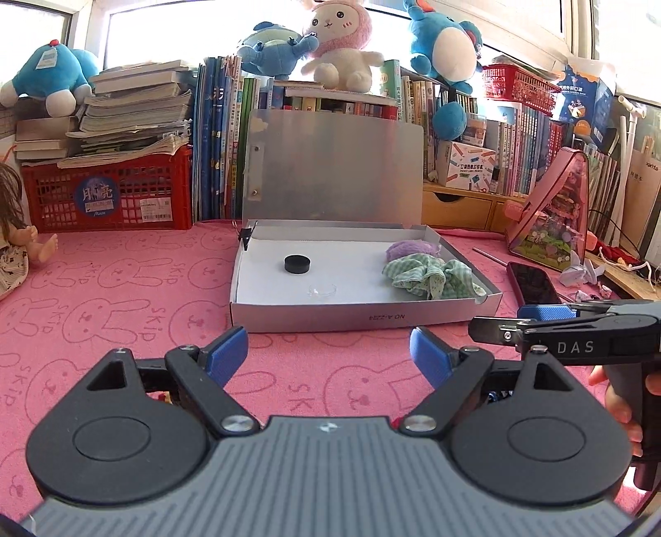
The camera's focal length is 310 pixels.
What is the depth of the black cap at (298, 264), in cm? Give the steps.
True size ≈ 3.4 cm
Opposite edges: (284, 264), (310, 264)
Size in pixels = 310 − 284 = 26 px
Distance from the camera = focal length × true size / size in pixels = 310 × 3.4 / 26 = 40.5 cm
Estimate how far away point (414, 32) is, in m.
0.502
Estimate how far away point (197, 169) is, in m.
0.475
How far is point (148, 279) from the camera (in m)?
0.345
